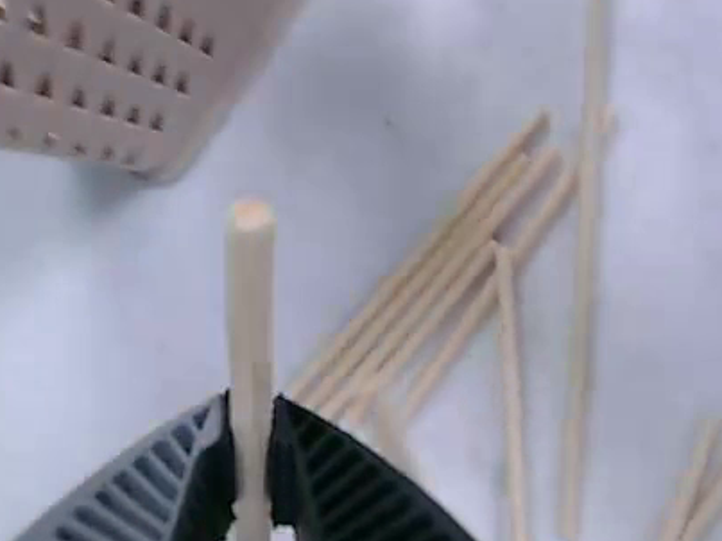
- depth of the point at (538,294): 26.5 cm
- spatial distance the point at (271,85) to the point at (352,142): 3.3 cm
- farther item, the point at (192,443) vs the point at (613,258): the point at (613,258)
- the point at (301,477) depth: 11.6 cm
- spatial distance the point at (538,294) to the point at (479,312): 1.9 cm
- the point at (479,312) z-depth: 26.8 cm
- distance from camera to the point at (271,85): 26.9 cm
